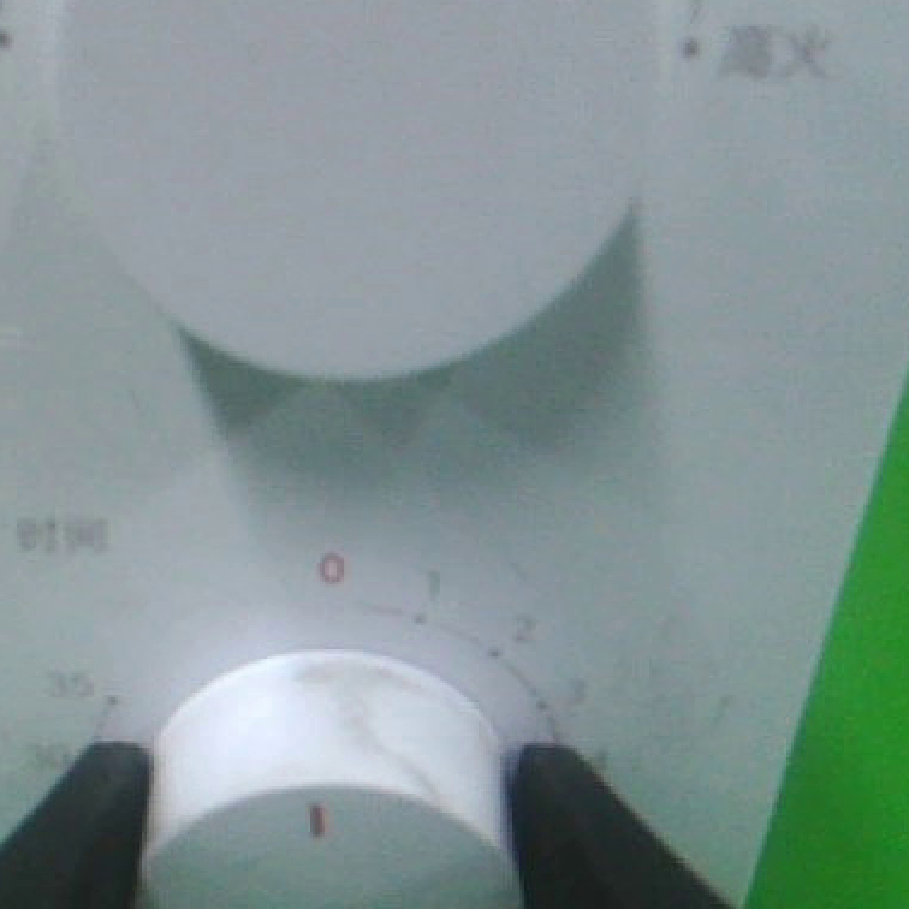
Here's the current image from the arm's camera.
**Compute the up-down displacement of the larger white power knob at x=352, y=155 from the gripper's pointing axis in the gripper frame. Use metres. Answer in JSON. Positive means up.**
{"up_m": 0.07}

